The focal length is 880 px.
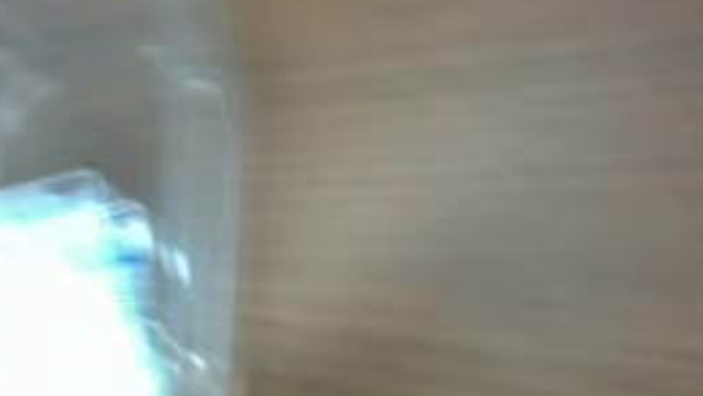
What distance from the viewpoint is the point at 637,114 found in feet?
1.134

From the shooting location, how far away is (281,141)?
348 millimetres

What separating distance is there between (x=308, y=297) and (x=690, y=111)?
15.6 cm

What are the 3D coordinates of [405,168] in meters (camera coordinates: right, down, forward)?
(0.019, -0.011, 0.345)

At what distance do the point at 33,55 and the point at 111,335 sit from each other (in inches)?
5.27

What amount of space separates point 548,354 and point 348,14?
15.0 cm

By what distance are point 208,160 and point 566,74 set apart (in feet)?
0.458

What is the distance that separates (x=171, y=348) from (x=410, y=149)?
12.2cm

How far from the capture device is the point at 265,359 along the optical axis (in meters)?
0.338

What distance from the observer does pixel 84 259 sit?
0.980 ft

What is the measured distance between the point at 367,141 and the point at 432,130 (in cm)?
2.5

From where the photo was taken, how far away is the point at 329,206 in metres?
0.344

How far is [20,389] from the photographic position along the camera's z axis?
291 millimetres

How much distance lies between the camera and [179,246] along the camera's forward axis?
34.4 cm

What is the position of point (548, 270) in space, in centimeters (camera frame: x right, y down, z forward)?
(7.1, 2.8, 33.9)

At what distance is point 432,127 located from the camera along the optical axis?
0.347 m

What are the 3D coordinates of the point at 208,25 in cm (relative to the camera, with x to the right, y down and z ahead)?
(-5.9, -6.9, 35.4)

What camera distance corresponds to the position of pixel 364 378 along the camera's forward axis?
1.103ft
